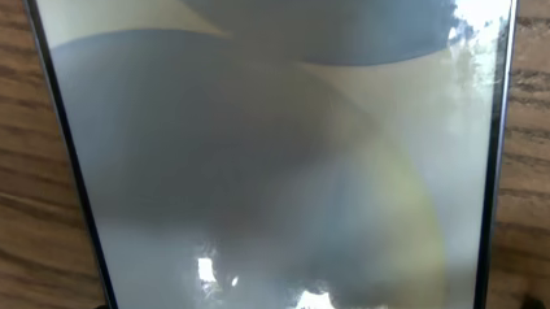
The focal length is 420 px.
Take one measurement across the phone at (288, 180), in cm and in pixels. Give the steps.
True span ≈ 8.2 cm
Opposite edges: (75, 180), (496, 180)
Apparent span = 496 − 75 = 421 px
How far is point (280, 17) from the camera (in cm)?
7.1
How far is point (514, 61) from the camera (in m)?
0.08
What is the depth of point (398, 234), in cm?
8.5
